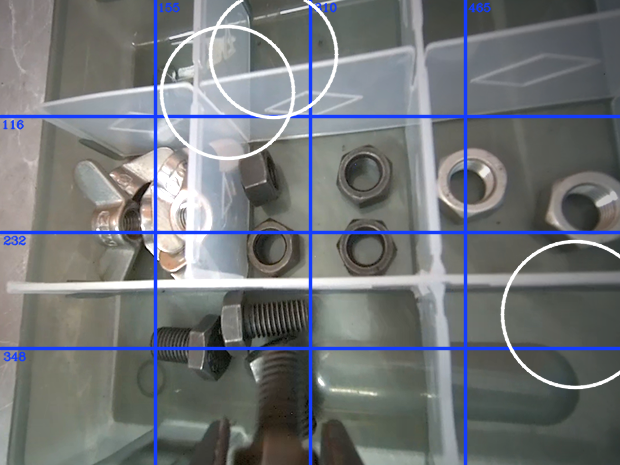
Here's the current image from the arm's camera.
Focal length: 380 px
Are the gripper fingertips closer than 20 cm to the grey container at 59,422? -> yes
